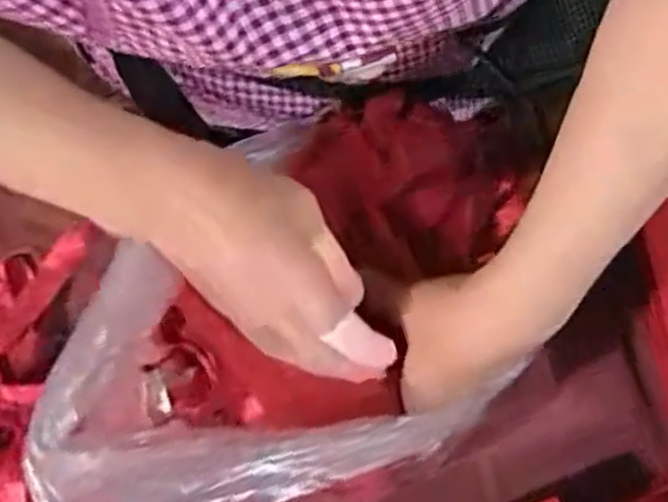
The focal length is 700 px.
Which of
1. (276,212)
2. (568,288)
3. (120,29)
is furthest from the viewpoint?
(276,212)

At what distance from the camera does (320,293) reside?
36.1cm

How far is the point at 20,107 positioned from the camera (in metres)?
0.349

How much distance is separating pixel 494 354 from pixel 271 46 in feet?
0.622

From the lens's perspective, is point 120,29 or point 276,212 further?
point 276,212

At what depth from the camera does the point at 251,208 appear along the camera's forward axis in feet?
1.182

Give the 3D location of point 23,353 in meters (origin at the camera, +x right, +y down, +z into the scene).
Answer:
(-0.195, 0.062, 0.545)

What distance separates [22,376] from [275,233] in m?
0.258

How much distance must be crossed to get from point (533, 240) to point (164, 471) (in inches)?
7.56

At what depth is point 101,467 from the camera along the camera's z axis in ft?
1.134

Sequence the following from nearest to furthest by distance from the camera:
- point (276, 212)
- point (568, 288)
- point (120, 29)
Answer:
point (120, 29) → point (568, 288) → point (276, 212)

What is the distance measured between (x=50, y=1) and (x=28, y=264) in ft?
1.149

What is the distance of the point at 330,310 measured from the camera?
0.362 meters

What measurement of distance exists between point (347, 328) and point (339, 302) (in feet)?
0.046

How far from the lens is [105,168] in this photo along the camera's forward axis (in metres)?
0.353

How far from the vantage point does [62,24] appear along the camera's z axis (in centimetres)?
26.4

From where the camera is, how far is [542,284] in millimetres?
332

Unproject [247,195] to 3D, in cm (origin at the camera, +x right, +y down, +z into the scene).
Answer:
(-3.9, -2.9, 36.2)

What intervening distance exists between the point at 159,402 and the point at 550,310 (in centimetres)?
24.3

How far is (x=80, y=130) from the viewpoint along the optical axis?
35.5 cm

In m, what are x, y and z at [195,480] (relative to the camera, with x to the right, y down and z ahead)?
(-0.055, 0.097, 0.347)
